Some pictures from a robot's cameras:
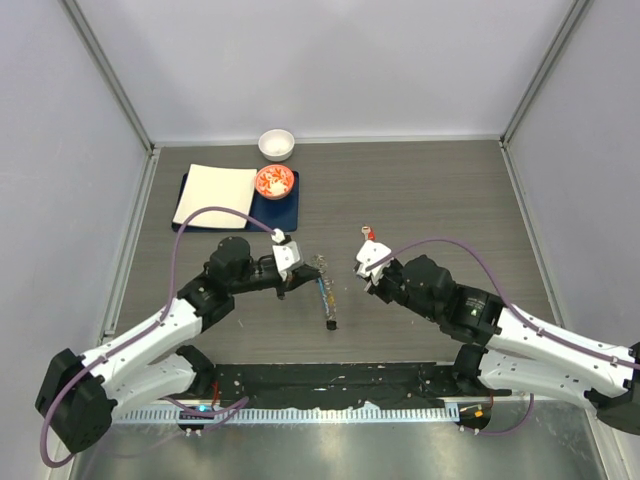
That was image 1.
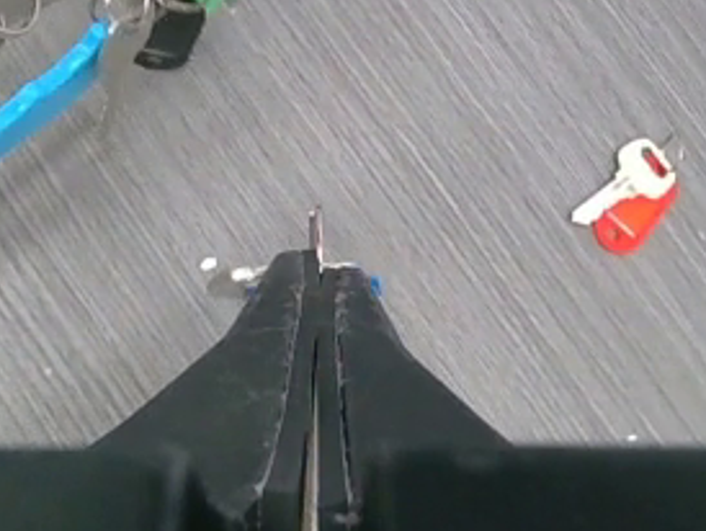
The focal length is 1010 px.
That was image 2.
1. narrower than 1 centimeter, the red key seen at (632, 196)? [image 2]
No.
